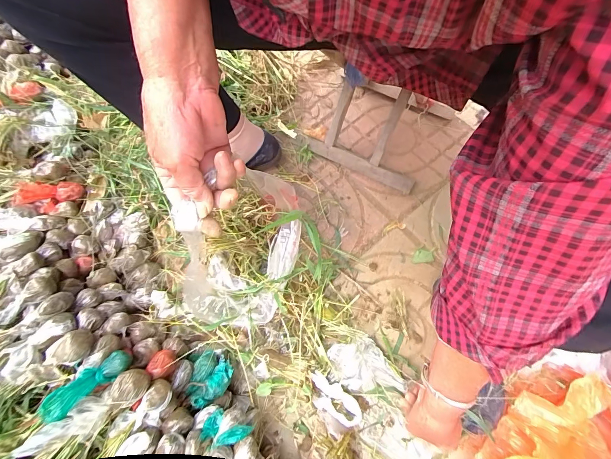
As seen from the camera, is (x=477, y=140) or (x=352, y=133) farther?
(x=352, y=133)

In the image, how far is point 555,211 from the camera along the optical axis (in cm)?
16.1

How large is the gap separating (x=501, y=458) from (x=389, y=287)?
293 mm

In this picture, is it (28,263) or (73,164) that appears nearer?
(28,263)

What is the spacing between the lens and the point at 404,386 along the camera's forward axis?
48.5cm

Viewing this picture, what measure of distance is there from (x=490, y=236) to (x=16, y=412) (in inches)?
25.23

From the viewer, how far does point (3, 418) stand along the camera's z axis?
1.384 ft

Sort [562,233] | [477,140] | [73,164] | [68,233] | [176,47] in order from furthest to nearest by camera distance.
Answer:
1. [73,164]
2. [68,233]
3. [176,47]
4. [477,140]
5. [562,233]

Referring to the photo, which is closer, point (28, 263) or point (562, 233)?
point (562, 233)

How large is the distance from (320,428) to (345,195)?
0.434m

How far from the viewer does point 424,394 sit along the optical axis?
37.4 centimetres

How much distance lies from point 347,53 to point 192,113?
166 mm

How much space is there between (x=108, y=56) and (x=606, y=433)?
87.9 cm

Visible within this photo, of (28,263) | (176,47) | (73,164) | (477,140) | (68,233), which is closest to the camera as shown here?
(477,140)

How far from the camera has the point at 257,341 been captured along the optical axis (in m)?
0.550

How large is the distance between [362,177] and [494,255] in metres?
0.470

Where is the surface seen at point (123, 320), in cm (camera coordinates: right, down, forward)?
(-29.6, 14.7, 48.6)

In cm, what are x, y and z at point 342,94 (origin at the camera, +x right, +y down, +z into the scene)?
(7.6, -27.2, 59.9)

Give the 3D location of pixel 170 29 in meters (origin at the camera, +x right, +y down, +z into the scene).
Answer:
(-0.107, -0.159, 0.237)

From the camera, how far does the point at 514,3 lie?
0.396 ft

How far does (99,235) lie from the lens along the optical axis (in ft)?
1.879

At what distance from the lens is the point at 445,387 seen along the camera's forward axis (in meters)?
0.332

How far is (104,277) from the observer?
54.9 cm
